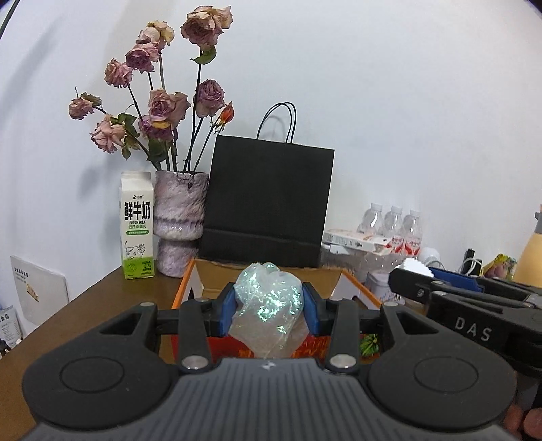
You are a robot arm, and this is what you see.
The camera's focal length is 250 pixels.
(1) The point at column 153, row 25 and the point at column 346, row 427: which is further from the camera?
Solution: The point at column 153, row 25.
(2) Tell me the distance from the camera to the point at column 287, row 58. Use mm. No need to be exact. Write numbers in words.
Solution: Five hundred fifty-eight millimetres.
(3) how far away is the point at column 380, row 64 from the camera in this shot
Use mm. No need to be exact. Write numbers in words.
Solution: Five hundred fifty-four millimetres.
(4) Could you estimate how much farther the point at column 262, row 41 is from the camera than the point at column 319, row 321 (mm)? No need to be exact. Write numbers in words.
Solution: Four hundred forty-five millimetres.
(5) What is the depth value of the point at column 430, row 225 (mm)? No need to be exact. Write numbers in words.
Solution: Six hundred thirty-nine millimetres.
(6) Calculate the distance from the point at column 346, row 427 to the point at column 262, row 41. Use mm. No need to be exact. Write numbers in words.
Solution: Seven hundred forty millimetres.
